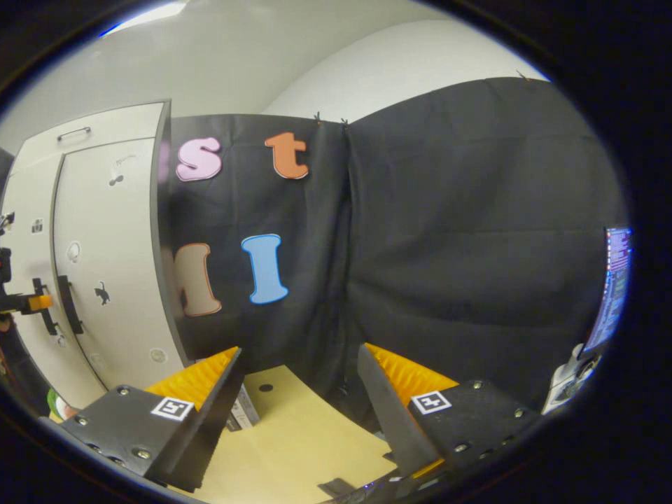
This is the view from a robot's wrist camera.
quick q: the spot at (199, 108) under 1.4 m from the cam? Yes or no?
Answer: No.
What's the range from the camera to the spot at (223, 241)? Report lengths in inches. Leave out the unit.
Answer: 31.2
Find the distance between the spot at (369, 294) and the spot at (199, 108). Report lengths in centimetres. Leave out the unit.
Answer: 298.7
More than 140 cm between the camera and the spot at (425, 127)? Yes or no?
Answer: No.
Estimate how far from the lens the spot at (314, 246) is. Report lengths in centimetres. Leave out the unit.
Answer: 95.7
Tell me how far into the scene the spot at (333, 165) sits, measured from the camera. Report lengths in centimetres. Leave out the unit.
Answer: 103.6
